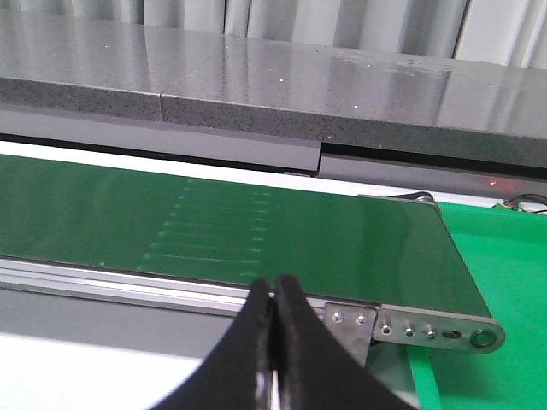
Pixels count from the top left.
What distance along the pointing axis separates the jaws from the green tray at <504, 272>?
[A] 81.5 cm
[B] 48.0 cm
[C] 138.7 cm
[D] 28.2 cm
[D]
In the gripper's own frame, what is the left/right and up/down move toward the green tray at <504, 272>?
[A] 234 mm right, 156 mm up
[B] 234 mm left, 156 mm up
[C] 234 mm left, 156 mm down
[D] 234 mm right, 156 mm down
[D]
